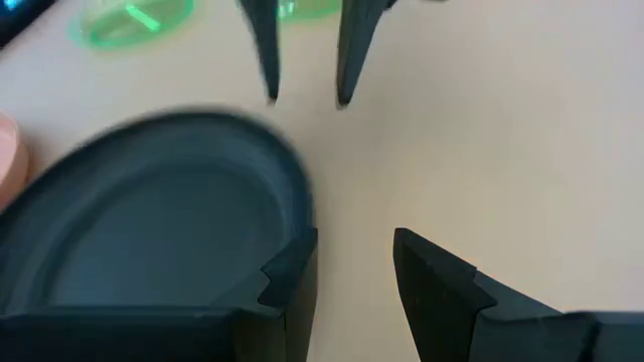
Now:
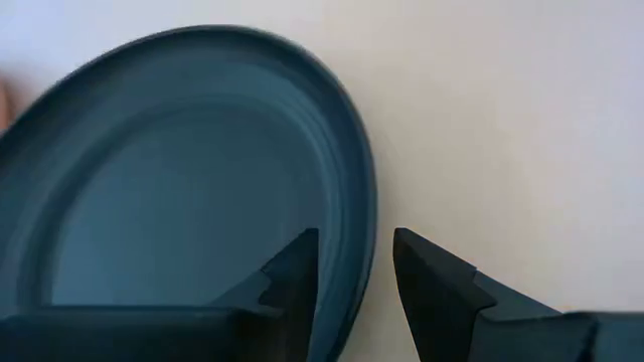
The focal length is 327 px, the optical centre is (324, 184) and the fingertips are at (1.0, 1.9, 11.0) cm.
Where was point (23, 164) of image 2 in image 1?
[45, 203]
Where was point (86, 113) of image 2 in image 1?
[101, 166]
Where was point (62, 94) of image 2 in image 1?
[83, 153]
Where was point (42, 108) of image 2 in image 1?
[64, 163]
